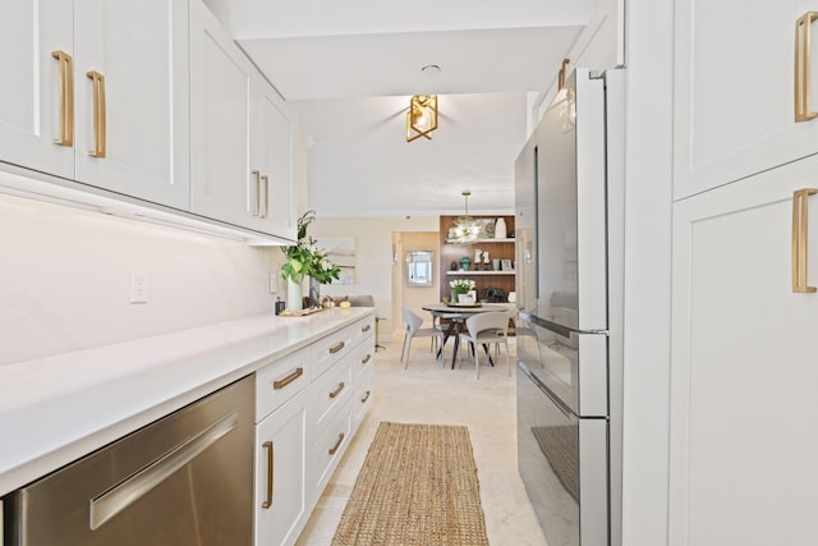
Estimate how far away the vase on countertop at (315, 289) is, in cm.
338.3
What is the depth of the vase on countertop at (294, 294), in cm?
279.3
